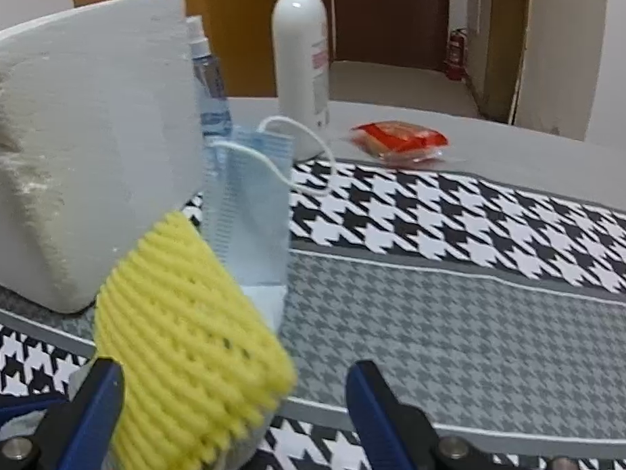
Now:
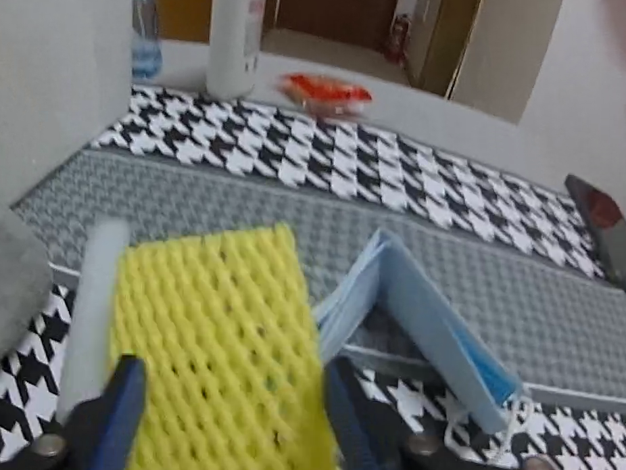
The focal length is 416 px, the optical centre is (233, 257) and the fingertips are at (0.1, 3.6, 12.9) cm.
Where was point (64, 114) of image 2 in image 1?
[139, 199]
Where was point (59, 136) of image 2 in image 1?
[138, 222]
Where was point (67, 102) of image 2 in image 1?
[140, 186]
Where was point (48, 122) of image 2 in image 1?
[124, 209]
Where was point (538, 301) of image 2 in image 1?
out of view
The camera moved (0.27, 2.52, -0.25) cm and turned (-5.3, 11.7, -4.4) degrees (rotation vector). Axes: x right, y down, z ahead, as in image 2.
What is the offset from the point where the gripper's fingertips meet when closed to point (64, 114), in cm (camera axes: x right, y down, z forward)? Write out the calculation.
Match in image 1: (139, 199)
Lens distortion: too large to triangulate
Depth ≈ 24.4 cm
Right of the camera ≈ -11.1 cm
Down from the camera ≈ -9.4 cm
From the fingertips = (right, down, depth) - fingertips = (-11.1, -9.4, 24.4) - (0.1, 3.6, 12.9) = (-11.2, -13.0, 11.5) cm
If I closed now, would that point be between the fingertips? no
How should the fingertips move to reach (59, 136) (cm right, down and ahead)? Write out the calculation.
Match in image 1: (138, 222)
Lens distortion: too large to triangulate
Depth ≈ 24.8 cm
Right of the camera ≈ -11.5 cm
Down from the camera ≈ -8.0 cm
From the fingertips = (right, down, depth) - fingertips = (-11.5, -8.0, 24.8) - (0.1, 3.6, 12.9) = (-11.6, -11.6, 11.9) cm
If I closed now, would that point be between the fingertips? no
